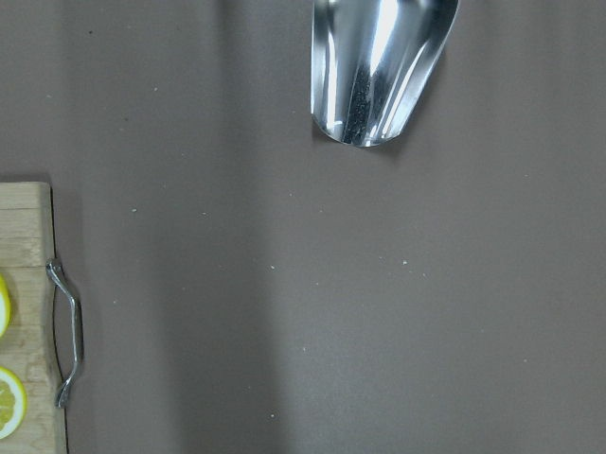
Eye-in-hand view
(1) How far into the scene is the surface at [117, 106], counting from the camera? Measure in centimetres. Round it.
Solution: 34 cm
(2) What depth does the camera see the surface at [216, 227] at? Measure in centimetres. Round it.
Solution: 35 cm
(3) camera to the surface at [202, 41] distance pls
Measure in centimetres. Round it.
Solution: 34 cm
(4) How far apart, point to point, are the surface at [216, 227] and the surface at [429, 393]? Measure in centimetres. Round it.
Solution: 21 cm
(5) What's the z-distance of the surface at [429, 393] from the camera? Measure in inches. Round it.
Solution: 14 in
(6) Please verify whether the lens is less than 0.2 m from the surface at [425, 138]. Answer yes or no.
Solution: no
